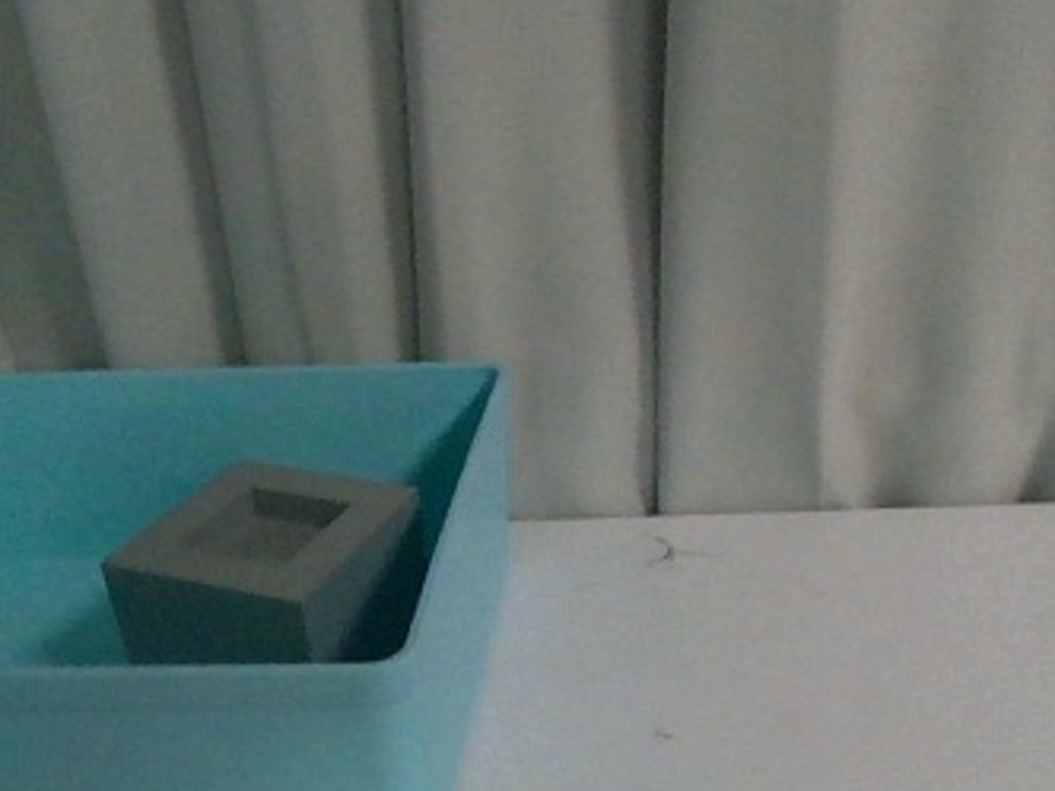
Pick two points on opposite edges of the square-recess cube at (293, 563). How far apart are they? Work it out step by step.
Physical size ≈ 11.0 cm
Endpoints: (106, 563), (398, 563)
Size in the image = 398 - 106 = 292 px
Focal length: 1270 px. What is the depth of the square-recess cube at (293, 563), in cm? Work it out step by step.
Depth = focal length * physical size / size in the image = 1270 * 11.0 / 292 = 47.8 cm
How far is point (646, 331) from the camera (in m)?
0.62
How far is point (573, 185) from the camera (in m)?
0.57
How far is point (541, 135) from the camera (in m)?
0.55
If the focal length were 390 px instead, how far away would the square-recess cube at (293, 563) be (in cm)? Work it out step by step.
Depth = focal length * physical size / size in the image = 390 * 11.0 / 292 = 14.7 cm
